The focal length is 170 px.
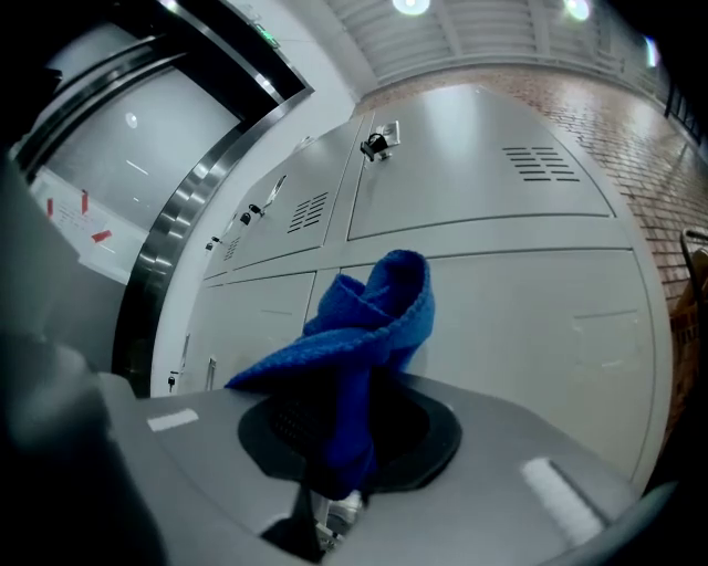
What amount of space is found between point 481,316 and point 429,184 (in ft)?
0.440

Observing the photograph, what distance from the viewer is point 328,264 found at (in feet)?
0.559

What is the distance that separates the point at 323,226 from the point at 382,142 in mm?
139

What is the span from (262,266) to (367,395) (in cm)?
24.0

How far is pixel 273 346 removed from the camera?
0.540ft

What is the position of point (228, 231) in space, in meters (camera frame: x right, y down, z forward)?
(-0.446, -0.180, 0.495)

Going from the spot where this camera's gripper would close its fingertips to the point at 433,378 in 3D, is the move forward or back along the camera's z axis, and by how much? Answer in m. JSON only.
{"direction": "back", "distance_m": 0.018}

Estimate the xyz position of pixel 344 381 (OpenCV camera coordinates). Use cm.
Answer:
(-0.5, 5.0, 7.7)

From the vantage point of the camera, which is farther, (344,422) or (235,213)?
(235,213)

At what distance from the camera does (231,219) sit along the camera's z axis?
553 millimetres

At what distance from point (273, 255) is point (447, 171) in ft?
0.821

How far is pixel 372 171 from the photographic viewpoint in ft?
0.661

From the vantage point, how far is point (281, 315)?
177 mm

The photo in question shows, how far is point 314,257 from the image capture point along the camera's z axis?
186mm

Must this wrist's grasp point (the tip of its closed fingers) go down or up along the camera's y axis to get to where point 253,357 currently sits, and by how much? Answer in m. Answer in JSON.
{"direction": "down", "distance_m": 0.039}

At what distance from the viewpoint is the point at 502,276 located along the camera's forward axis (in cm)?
8.8

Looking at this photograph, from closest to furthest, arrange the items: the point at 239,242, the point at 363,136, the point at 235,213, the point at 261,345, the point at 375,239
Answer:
1. the point at 375,239
2. the point at 261,345
3. the point at 363,136
4. the point at 239,242
5. the point at 235,213

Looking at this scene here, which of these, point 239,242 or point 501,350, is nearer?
point 501,350

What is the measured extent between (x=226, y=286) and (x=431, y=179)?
1.319 feet

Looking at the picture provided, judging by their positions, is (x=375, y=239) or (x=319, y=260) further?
(x=319, y=260)

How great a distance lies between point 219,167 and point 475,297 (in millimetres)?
1004

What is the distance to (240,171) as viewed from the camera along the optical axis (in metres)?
0.629

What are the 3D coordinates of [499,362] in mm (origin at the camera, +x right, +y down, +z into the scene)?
(83, 46, 73)

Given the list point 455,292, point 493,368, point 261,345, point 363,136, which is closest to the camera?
point 493,368

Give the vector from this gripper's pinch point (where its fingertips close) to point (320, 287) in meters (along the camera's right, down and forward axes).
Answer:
(-0.027, -0.048, 0.056)

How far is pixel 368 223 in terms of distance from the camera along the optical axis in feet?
0.540

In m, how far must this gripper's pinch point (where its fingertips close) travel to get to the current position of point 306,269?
0.114
